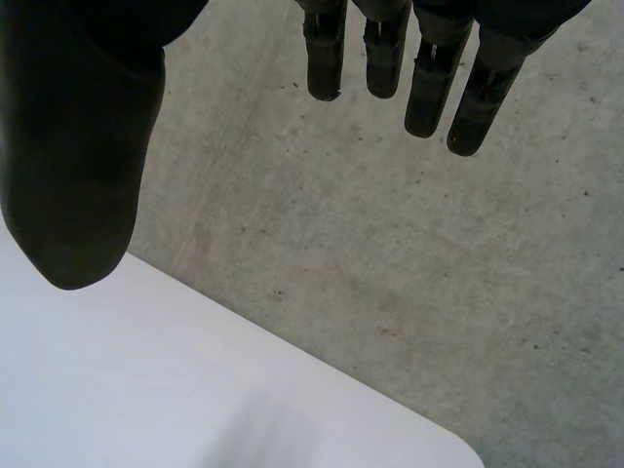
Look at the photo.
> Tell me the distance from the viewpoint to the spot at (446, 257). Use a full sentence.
The depth of the spot at (446, 257) is 651 mm.
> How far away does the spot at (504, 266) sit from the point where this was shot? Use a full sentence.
The distance between the lens and the spot at (504, 266) is 635 mm.
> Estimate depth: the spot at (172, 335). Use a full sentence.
As far as I can tell, the spot at (172, 335) is 580 mm from the camera.
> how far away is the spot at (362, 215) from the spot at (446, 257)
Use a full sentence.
Going straight from the spot at (446, 257) to the spot at (362, 215) covers 158 mm.
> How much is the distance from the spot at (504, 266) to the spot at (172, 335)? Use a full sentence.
The actual distance between the spot at (504, 266) and the spot at (172, 335) is close to 544 mm.
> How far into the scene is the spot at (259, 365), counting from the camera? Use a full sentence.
The spot at (259, 365) is at a depth of 616 mm.
